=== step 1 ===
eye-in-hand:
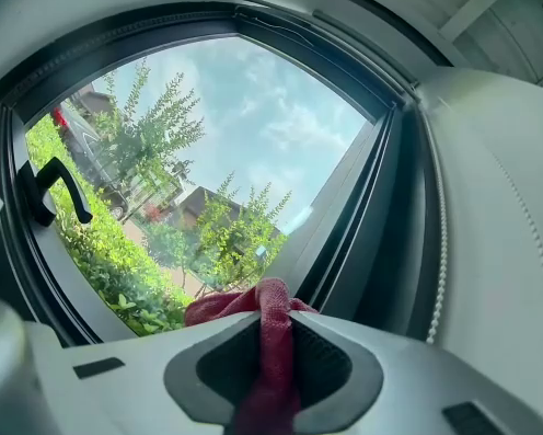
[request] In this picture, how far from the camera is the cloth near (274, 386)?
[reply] Around 6.7 cm.
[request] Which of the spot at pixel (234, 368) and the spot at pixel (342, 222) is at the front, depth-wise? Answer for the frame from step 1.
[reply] The spot at pixel (234, 368).
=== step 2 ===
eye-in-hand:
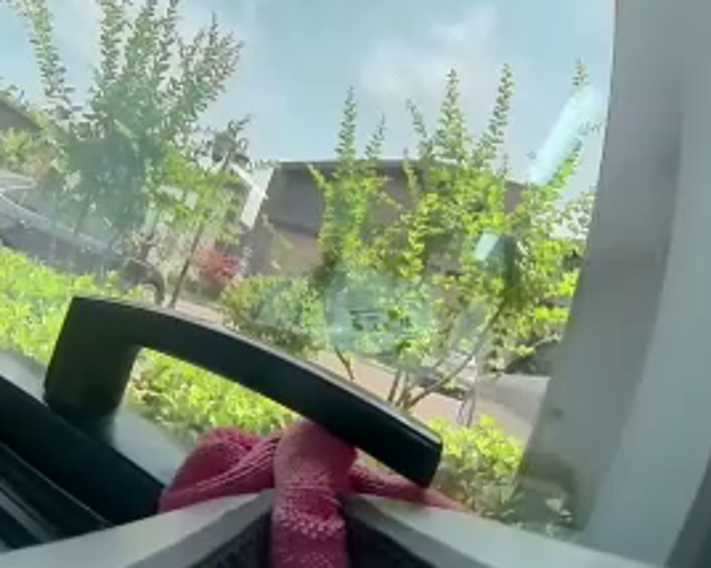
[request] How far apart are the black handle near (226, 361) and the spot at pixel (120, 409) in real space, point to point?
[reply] Around 5.1 cm.
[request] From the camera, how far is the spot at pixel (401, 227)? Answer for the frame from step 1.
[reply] Around 14.3 cm.
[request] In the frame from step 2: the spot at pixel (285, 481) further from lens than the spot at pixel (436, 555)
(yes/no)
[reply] Yes.
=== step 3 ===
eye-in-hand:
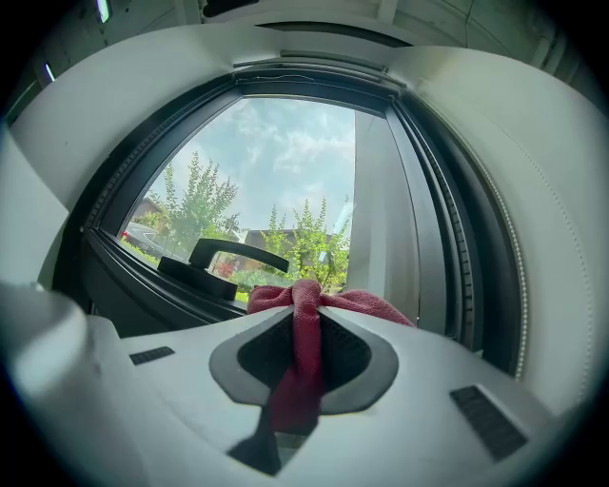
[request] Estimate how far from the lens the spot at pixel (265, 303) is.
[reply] Around 11.0 cm.
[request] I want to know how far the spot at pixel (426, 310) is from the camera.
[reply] Around 15.7 cm.
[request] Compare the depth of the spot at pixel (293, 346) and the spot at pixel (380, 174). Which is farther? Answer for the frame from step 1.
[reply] The spot at pixel (380, 174).
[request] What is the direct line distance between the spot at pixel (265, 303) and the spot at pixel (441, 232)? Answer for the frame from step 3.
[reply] Around 25.0 cm.
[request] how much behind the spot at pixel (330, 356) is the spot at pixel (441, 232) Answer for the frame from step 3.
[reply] Around 8.9 cm.
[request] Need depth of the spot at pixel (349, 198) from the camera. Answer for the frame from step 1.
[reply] Around 19.6 cm.
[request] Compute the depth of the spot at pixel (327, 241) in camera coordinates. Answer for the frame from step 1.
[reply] Around 16.3 cm.
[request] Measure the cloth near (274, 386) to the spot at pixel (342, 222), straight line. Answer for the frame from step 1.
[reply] Around 16.1 cm.
